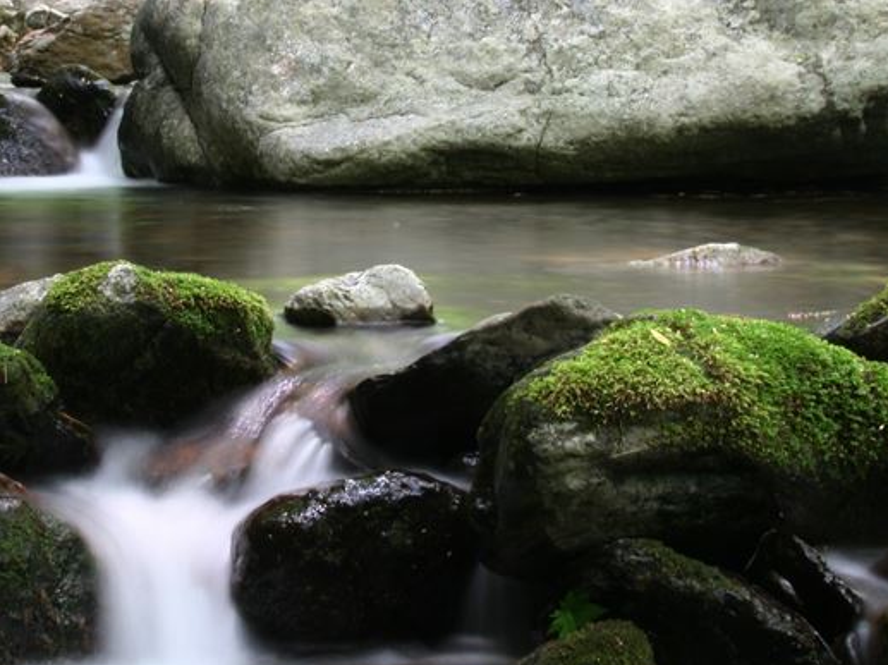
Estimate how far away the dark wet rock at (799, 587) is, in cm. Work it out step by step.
Opposite edges: (758, 543), (858, 626)
Actual size ≈ 31.3 cm
Size in pixels = sqrt((858 - 758)^2 + (626 - 543)^2) = 130 px
Focal length ≈ 1170 px
Distance from the camera = focal length * actual size / size in pixels = 1170 * 31.3 / 130 = 281.7 cm
